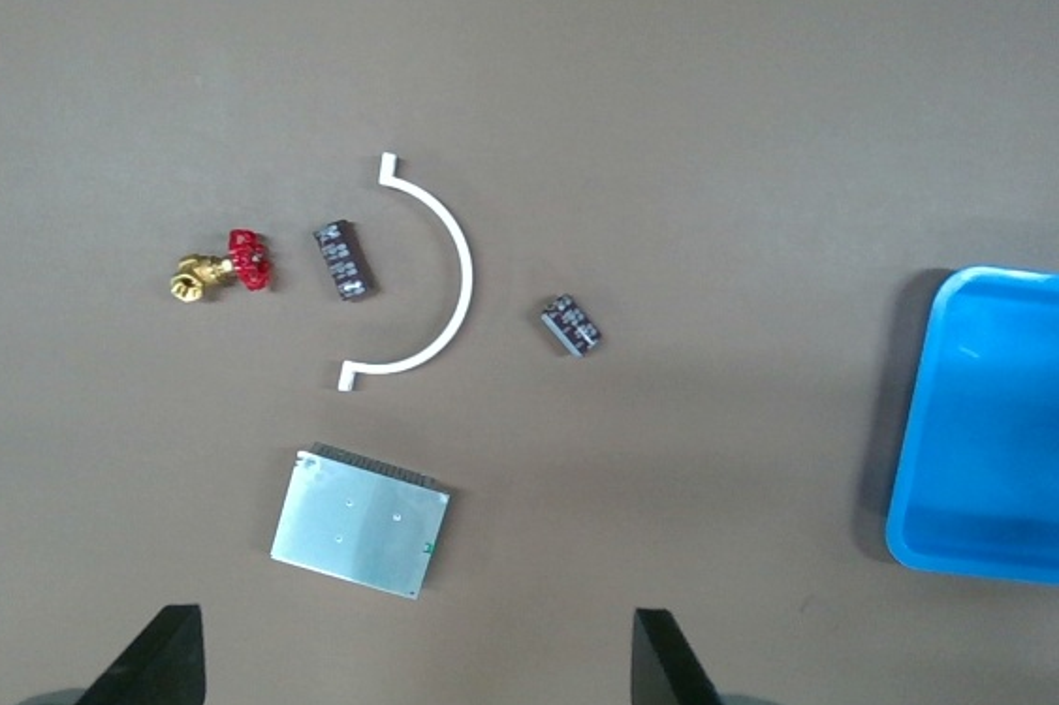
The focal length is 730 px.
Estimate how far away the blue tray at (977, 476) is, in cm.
62.5
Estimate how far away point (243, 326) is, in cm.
62.3
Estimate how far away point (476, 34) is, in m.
0.590
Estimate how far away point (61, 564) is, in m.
0.652
